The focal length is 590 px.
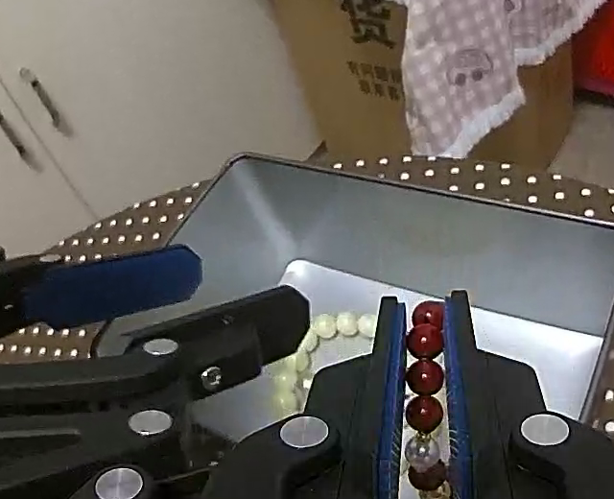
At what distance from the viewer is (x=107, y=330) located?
18.8cm

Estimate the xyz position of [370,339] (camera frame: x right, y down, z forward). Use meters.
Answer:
(0.024, 0.035, 0.225)

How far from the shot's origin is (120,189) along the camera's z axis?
96.1 centimetres

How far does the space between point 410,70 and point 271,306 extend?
0.63m

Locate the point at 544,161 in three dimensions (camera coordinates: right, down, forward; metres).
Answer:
(0.488, -0.178, 1.146)

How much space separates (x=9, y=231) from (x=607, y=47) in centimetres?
116.3

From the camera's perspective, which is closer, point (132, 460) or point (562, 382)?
point (132, 460)

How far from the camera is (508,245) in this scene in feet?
0.58

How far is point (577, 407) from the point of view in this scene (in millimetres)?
181

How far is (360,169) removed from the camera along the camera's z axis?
0.29 meters

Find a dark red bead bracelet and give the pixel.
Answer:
(426, 364)

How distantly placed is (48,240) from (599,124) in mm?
1142

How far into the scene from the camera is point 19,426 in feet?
0.28

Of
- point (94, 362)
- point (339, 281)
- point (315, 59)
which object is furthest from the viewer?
point (315, 59)

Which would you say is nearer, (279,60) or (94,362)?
(94,362)

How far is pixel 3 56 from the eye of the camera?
2.379 feet

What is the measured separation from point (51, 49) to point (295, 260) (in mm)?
697

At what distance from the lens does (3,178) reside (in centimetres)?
78.7
